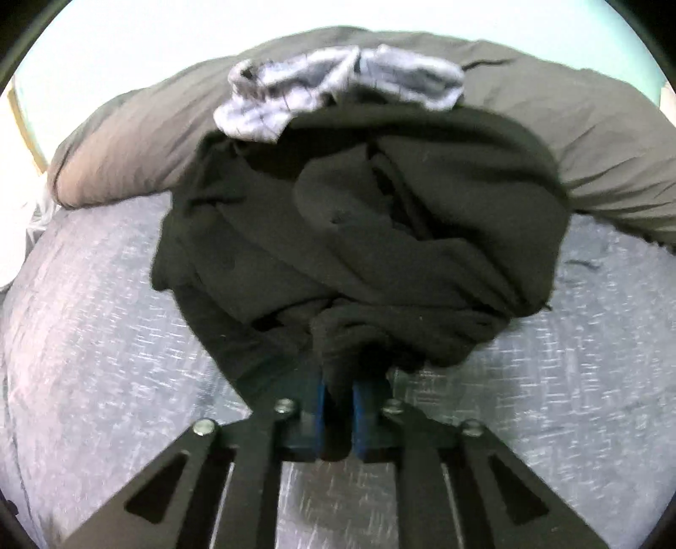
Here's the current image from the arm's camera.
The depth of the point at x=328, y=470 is twelve centimetres.
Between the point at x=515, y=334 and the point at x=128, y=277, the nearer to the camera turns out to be the point at x=515, y=334.
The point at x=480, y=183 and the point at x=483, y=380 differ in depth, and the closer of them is the point at x=480, y=183.
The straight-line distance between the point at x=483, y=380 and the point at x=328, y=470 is ten centimetres.
